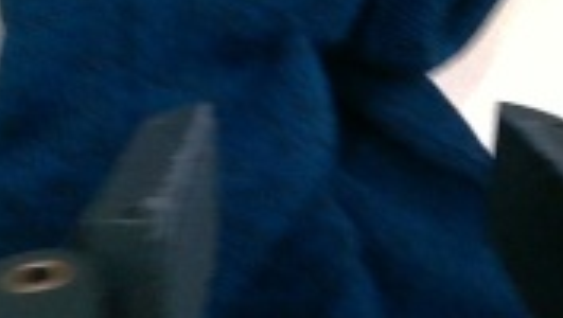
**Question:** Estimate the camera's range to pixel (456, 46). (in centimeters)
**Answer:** 18.6 centimeters.

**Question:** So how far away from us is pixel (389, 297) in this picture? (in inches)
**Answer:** 7.1 inches.

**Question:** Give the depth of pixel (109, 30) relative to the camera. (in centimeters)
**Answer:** 16.0 centimeters.

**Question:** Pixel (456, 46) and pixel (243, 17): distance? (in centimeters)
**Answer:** 6.1 centimeters.

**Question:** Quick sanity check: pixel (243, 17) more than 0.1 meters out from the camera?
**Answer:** Yep.

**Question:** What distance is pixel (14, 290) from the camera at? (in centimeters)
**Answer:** 6.9 centimeters.

